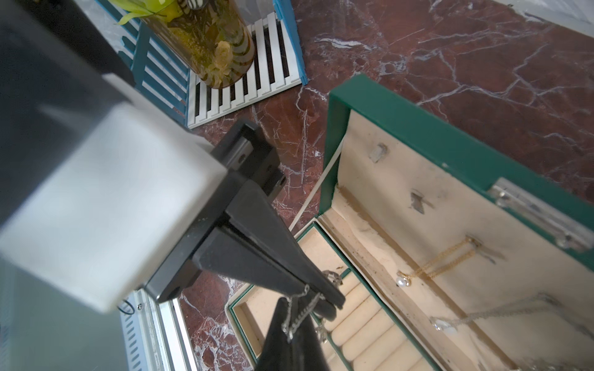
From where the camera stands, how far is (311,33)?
17.80 inches

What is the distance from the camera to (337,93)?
137 mm

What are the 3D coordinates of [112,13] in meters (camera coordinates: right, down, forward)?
(-0.308, -0.281, 0.361)

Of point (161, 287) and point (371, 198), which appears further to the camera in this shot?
point (371, 198)

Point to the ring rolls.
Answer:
(350, 324)

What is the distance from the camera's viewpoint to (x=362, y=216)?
0.214 m

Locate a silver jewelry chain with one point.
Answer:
(304, 313)

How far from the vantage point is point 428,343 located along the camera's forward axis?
0.653 ft

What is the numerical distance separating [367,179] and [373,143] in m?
0.036

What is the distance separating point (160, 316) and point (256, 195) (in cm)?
40.2

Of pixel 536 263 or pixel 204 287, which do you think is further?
pixel 204 287

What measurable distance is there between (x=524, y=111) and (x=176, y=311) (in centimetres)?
59.7

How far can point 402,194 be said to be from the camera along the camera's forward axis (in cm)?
16.0

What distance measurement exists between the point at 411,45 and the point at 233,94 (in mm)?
352

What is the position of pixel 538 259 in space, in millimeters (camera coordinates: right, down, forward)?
(126, 34, 106)

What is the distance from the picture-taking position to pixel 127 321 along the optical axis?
1.284ft

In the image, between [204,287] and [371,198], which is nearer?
[371,198]

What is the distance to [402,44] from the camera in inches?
14.51

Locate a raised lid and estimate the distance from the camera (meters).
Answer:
[418, 129], 0.114 meters

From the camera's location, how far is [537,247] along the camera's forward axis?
0.103 metres
